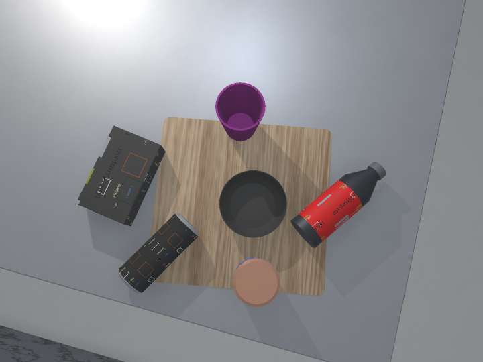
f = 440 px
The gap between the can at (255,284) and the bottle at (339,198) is 7.2 cm.
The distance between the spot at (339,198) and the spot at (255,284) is 19.7 cm.
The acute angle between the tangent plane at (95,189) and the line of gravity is 90 deg.
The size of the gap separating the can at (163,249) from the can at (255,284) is 8.0 cm.
